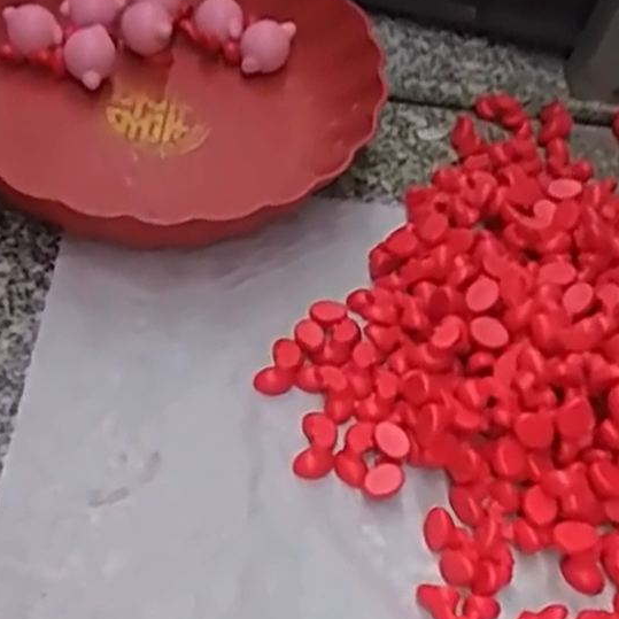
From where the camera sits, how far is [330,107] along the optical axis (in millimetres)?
519

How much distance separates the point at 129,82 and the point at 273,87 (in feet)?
0.282

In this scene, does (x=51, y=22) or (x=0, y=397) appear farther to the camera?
(x=51, y=22)

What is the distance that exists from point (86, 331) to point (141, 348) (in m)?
0.027

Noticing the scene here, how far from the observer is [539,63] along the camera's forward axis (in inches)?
24.06

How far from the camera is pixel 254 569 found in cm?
34.9

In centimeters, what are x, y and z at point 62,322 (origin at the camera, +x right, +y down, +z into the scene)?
(-11.6, 0.6, 41.2)

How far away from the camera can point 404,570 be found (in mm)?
368

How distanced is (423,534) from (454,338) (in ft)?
0.284

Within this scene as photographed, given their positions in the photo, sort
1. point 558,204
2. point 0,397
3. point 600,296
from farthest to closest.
point 558,204 → point 600,296 → point 0,397

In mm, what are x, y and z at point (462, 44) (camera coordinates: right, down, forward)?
(97, -172, 610)

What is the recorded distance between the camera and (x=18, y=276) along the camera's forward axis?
16.68 inches

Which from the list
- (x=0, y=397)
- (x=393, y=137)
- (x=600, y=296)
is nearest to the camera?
(x=0, y=397)

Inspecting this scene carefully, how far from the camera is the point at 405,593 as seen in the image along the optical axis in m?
0.361

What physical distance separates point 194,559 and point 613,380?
19.2 cm

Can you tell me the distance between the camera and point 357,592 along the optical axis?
35.7 cm

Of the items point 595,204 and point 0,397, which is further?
point 595,204

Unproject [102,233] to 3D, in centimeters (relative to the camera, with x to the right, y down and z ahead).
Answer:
(-9.7, -3.5, 41.4)

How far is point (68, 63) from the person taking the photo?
503mm

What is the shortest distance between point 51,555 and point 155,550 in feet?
0.133

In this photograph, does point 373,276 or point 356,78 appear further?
point 356,78

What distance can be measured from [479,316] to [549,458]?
6.9cm

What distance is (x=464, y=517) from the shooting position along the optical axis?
0.383 m
